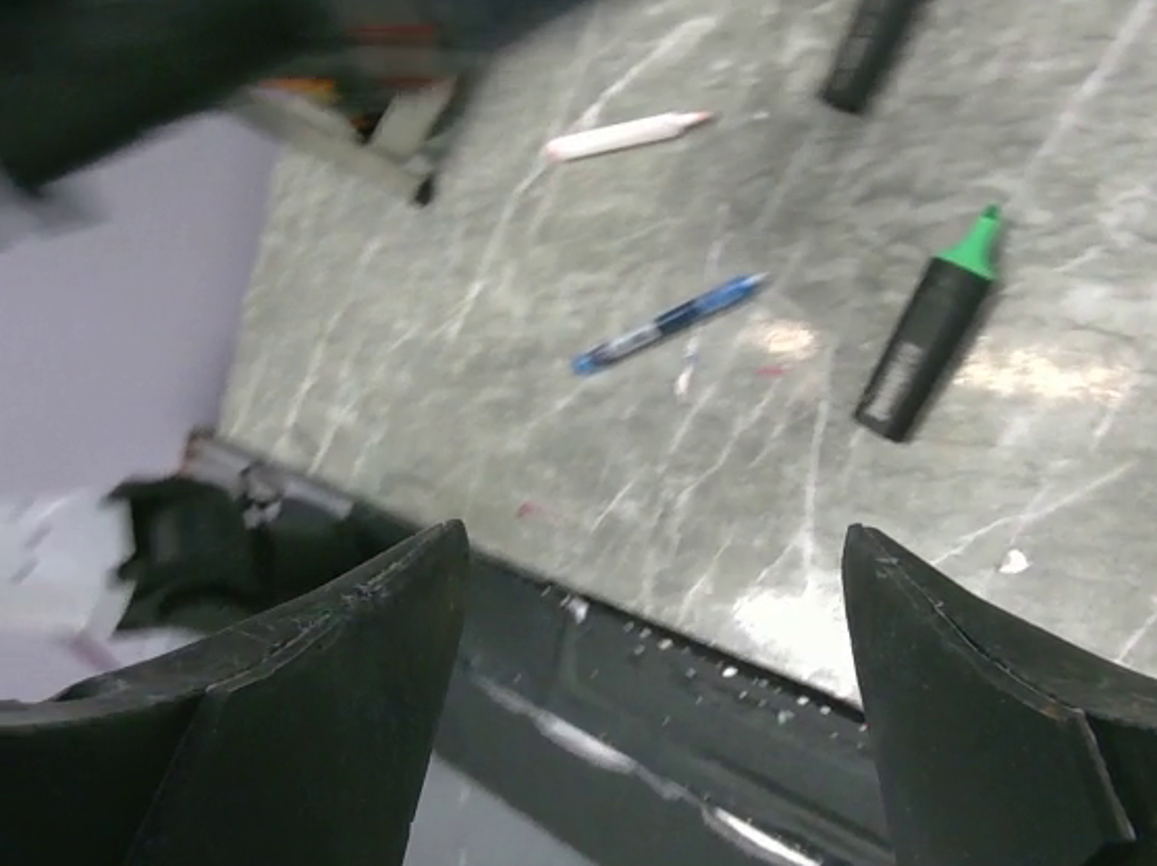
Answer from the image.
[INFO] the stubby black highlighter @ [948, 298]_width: 0.025 m
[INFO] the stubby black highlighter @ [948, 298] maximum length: 0.098 m
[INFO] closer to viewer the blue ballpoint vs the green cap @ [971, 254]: the green cap
